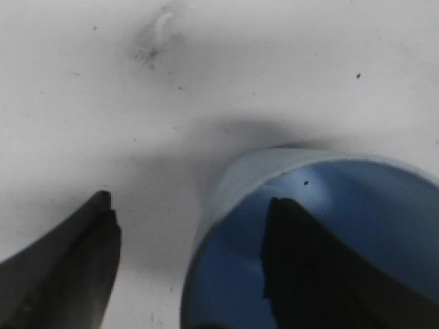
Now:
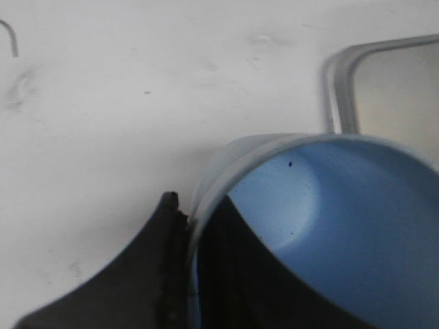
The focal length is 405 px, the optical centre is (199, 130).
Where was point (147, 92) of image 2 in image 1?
[353, 74]
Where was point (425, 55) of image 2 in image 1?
out of view
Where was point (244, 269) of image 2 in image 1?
on the gripper
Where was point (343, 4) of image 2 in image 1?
out of view
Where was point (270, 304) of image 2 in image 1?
on the gripper
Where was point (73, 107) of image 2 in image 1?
[235, 75]
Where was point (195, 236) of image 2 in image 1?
on the gripper
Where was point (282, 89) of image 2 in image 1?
out of view
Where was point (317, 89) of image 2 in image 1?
out of view
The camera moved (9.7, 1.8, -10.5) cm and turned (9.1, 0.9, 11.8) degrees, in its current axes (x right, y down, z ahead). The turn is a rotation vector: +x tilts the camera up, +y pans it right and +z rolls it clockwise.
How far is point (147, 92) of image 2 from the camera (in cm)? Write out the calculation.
In image 1: (353, 74)
Lens distortion: small
Corrected for the turn = (353, 74) rotated by (-9.1, -0.9, -11.8) degrees = (336, 109)
Shift in x = 336 - 147 = 189 px
Pixels from centre = 336 - 199 = 137 px
Depth = (focal length * move right - pixels from centre * move ahead) / shift = (405 * 9.7 - 137 * (-10.5)) / 189 = (3928.5 - (-1438.5)) / 189 = 5367 / 189 = 28.4 cm
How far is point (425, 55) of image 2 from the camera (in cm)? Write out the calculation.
In image 1: out of view, so can't triangulate
Depth ~ 25.6 cm
